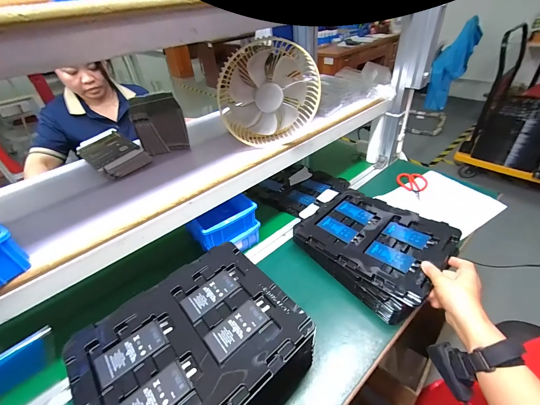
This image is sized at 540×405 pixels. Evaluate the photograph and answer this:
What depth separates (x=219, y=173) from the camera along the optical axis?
52.1 centimetres

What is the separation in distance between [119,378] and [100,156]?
380mm

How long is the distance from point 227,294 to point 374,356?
0.27 meters

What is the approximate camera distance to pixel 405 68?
68.6 centimetres

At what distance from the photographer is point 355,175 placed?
836 millimetres

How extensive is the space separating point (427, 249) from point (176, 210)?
0.48m

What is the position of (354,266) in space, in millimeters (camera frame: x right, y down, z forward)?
(163, 124, 513)

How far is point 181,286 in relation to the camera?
0.42 metres

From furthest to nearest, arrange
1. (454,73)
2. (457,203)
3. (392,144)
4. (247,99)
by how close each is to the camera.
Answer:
(454,73)
(392,144)
(457,203)
(247,99)

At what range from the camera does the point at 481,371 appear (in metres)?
0.35

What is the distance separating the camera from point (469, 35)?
1.84 metres

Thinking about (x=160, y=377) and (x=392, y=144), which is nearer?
(x=160, y=377)

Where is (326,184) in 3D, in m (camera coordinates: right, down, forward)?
(0.170, -0.054, 0.793)

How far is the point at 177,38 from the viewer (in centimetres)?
33.6

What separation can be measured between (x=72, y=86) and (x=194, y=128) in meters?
0.53

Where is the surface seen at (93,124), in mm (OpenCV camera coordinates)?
(-638, -283, 953)

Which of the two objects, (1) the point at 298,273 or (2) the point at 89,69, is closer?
(1) the point at 298,273

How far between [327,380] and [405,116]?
72.2 centimetres

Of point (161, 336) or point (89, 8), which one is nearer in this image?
point (89, 8)

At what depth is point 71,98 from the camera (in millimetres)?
895

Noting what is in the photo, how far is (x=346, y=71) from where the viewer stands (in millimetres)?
807

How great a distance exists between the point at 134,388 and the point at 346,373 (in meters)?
0.31

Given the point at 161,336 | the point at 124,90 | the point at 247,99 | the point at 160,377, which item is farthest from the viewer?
the point at 124,90
